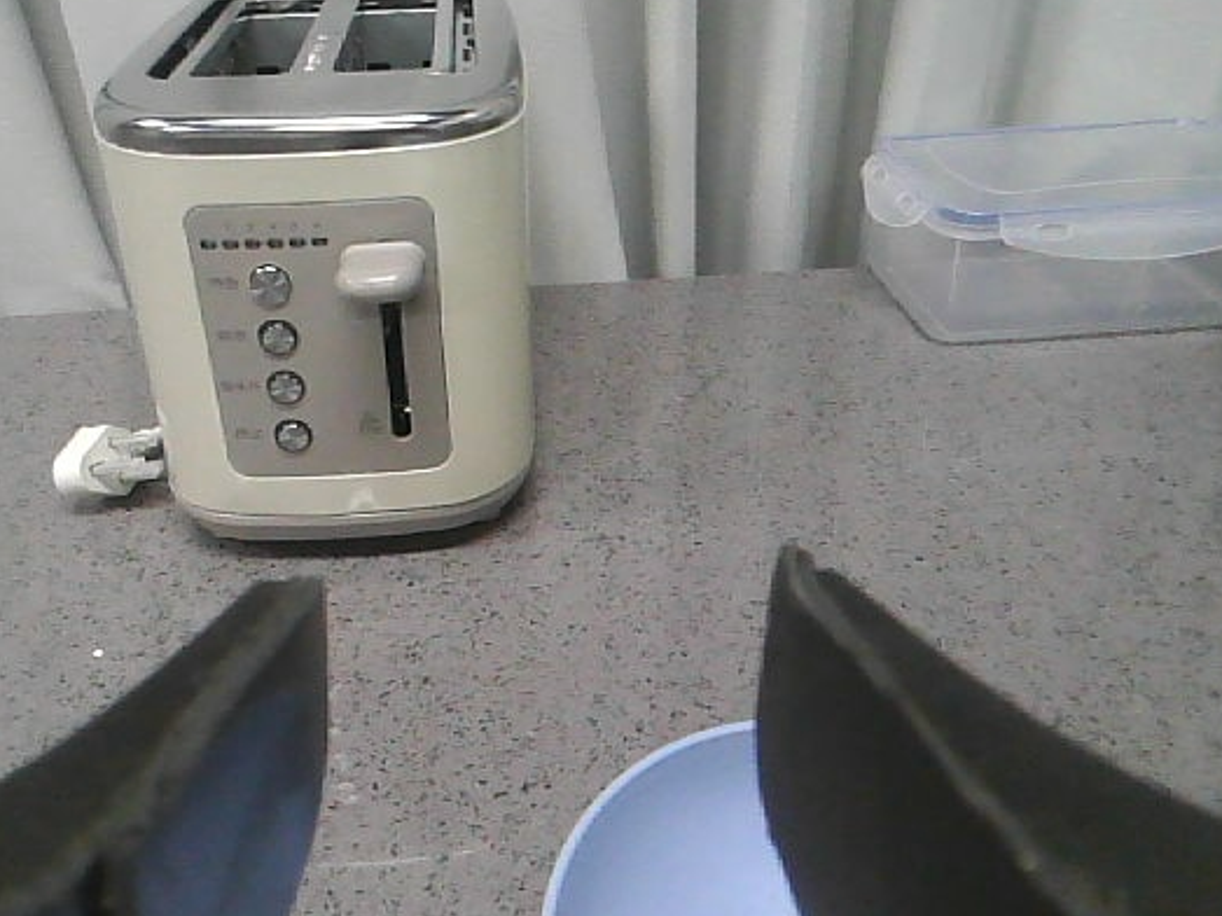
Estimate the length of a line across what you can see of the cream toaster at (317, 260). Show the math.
Real size ≈ 14.1 cm
Edges: (125, 267), (524, 254)
Size in the image = sqrt((524 - 125)^2 + (267 - 254)^2) = 399 px
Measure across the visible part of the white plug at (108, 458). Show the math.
Real size ≈ 2.9 cm
Edges: (108, 426), (108, 494)
Size in the image = 494 - 426 = 68 px
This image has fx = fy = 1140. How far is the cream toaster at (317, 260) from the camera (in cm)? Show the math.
Depth = focal length * real size / size in the image = 1140 * 14.1 / 399 = 40.3 cm
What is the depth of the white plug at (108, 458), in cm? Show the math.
Depth = focal length * real size / size in the image = 1140 * 2.9 / 68 = 48.6 cm
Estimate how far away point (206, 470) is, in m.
0.438
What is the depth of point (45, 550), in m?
0.474
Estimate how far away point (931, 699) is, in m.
0.086
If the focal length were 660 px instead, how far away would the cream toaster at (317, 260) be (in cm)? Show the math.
Depth = focal length * real size / size in the image = 660 * 14.1 / 399 = 23.3 cm
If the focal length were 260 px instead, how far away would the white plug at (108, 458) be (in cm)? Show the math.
Depth = focal length * real size / size in the image = 260 * 2.9 / 68 = 11.1 cm
